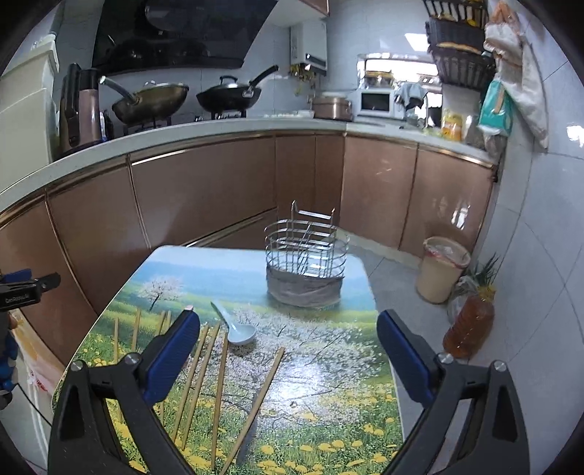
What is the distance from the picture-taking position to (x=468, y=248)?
0.947 metres

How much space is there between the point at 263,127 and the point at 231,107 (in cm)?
28.3

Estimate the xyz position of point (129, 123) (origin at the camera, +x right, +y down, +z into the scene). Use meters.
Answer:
(-0.605, -0.464, 0.592)

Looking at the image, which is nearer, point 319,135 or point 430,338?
point 430,338

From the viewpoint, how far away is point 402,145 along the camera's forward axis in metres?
1.002

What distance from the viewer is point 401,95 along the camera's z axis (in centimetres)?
106.8

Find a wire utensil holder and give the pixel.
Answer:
(306,263)

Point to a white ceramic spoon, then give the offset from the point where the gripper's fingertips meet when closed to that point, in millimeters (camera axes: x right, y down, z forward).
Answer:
(237,327), offset (-90, 104, 236)

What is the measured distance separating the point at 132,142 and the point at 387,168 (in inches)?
46.98

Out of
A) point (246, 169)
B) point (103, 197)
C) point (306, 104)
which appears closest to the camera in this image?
point (103, 197)

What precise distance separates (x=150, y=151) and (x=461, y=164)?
1.296 metres

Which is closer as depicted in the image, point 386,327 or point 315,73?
point 386,327

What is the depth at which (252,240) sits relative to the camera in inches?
36.47

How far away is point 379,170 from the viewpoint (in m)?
1.159

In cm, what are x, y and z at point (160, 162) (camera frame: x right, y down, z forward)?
(-36.3, -23.7, 52.6)

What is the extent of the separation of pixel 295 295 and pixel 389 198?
1.048 metres

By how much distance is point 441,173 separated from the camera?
3.004 ft

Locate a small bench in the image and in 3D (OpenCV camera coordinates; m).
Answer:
[329,365], at (0.062, 0.185, 0.309)

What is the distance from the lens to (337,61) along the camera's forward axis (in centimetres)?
140.4

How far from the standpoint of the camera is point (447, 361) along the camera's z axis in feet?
0.202
